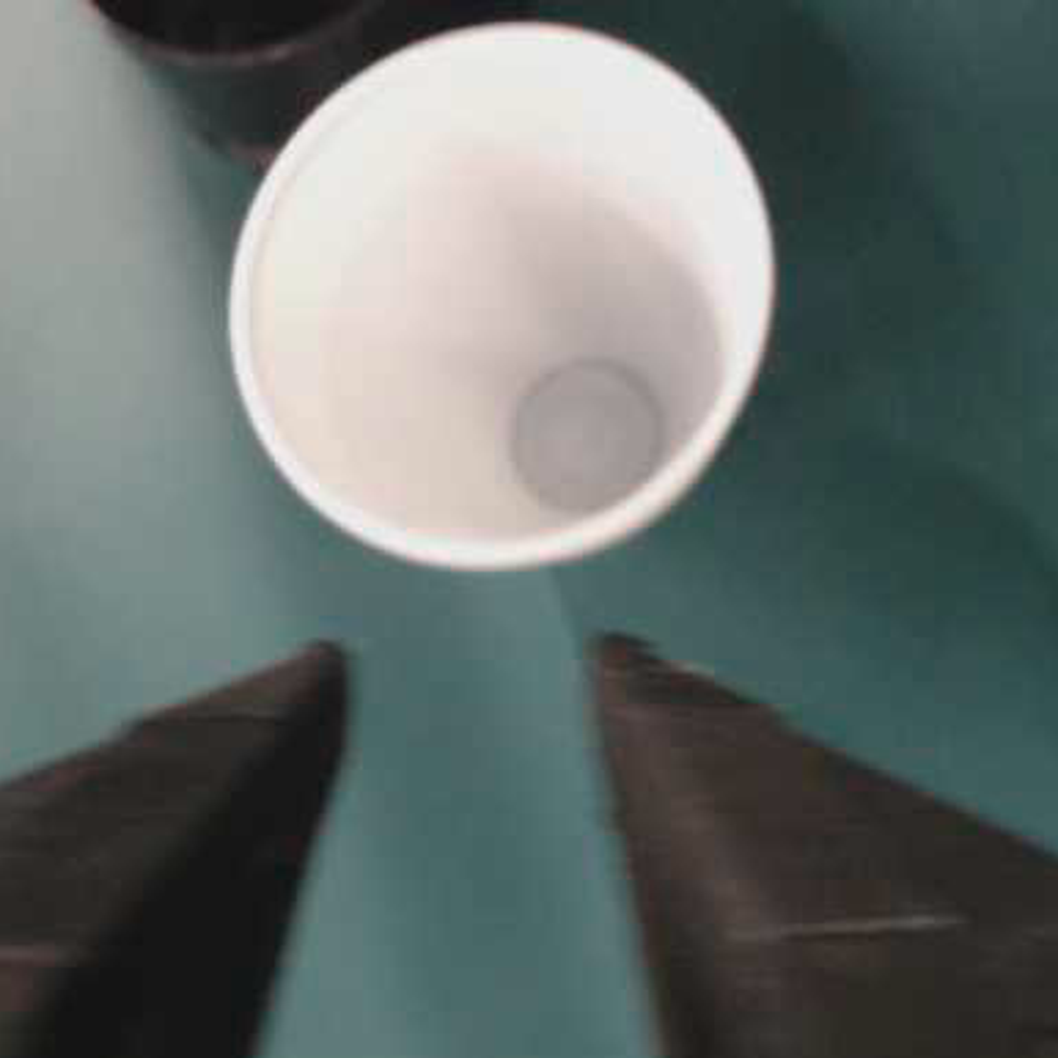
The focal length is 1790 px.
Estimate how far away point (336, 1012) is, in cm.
32.2
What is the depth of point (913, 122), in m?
0.324
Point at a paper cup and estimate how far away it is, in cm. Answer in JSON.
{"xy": [498, 292], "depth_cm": 31.3}
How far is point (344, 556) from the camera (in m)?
0.333
